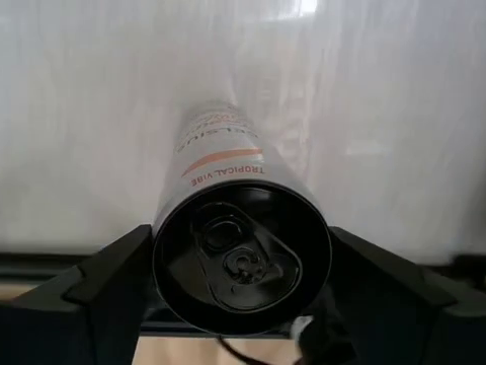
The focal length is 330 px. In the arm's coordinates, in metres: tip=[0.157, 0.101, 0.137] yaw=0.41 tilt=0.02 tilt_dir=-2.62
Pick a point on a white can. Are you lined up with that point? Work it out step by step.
White can: pixel (230, 219)
Where the gripper would land: (241, 239)
Error right in the image ≈ -0.004 m
Error up in the image ≈ 0.015 m
Image right, in the arm's axes = (cos(yaw), sin(yaw)) = (cos(0.41), sin(0.41)) = (0.917, 0.399)
Image up, in the arm's axes = (-sin(yaw), cos(yaw)) = (-0.399, 0.917)
Move = error right * image right + error up * image up = -0.004 * (0.917, 0.399) + 0.015 * (-0.399, 0.917) = (-0.010, 0.012) m
New position = tip + move = (0.157, 0.101) + (-0.010, 0.012) = (0.147, 0.113) m
Length of the move = sqrt((-0.010)^2 + 0.012^2) = 0.016 m
Lined up (within 0.02 m)? 0.016 < 0.02, so yes
